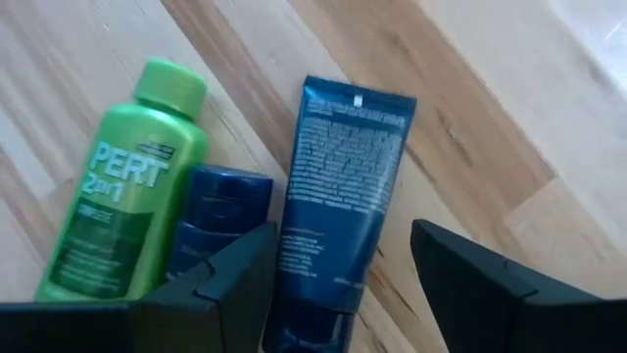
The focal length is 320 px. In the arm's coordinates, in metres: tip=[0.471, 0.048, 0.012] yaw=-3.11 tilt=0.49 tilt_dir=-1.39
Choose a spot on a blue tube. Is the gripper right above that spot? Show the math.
Blue tube: pixel (333, 186)
Spot straight below the gripper: (350, 229)
Error right in the picture ≈ -0.006 m
Error up in the picture ≈ 0.015 m
Picture right, in the arm's axes = (cos(yaw), sin(yaw)) = (cos(-3.11), sin(-3.11)) = (-1.000, -0.032)
Picture up, in the arm's axes = (-sin(yaw), cos(yaw)) = (0.032, -1.000)
Move = error right * picture right + error up * picture up = -0.006 * (-1.000, -0.032) + 0.015 * (0.032, -1.000) = (0.006, -0.015) m
New position = tip + move = (0.471, 0.048) + (0.006, -0.015) = (0.477, 0.033) m
Distance to move = sqrt(0.006^2 + (-0.015)^2) = 0.016 m
Lined up (within 0.02 m)? 0.016 < 0.02, so yes
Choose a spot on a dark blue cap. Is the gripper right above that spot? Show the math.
Dark blue cap: pixel (220, 212)
Spot straight below the gripper: (350, 229)
Error right in the picture ≈ -0.041 m
Error up in the picture ≈ 0.006 m
Picture right, in the arm's axes = (cos(yaw), sin(yaw)) = (cos(-3.11), sin(-3.11)) = (-1.000, -0.032)
Picture up, in the arm's axes = (-sin(yaw), cos(yaw)) = (0.032, -1.000)
Move = error right * picture right + error up * picture up = -0.041 * (-1.000, -0.032) + 0.006 * (0.032, -1.000) = (0.041, -0.005) m
New position = tip + move = (0.471, 0.048) + (0.041, -0.005) = (0.512, 0.043) m
Distance to move = sqrt(0.041^2 + (-0.005)^2) = 0.041 m
Lined up (within 0.02 m)? 0.041 >= 0.02, so no
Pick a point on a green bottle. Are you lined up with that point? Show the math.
Green bottle: pixel (127, 191)
Spot straight below the gripper: (350, 229)
Error right in the picture ≈ -0.072 m
Error up in the picture ≈ 0.012 m
Picture right, in the arm's axes = (cos(yaw), sin(yaw)) = (cos(-3.11), sin(-3.11)) = (-1.000, -0.032)
Picture up, in the arm's axes = (-sin(yaw), cos(yaw)) = (0.032, -1.000)
Move = error right * picture right + error up * picture up = -0.072 * (-1.000, -0.032) + 0.012 * (0.032, -1.000) = (0.072, -0.010) m
New position = tip + move = (0.471, 0.048) + (0.072, -0.010) = (0.543, 0.038) m
Distance to move = sqrt(0.072^2 + (-0.010)^2) = 0.073 m
Lined up (within 0.02 m)? 0.073 >= 0.02, so no
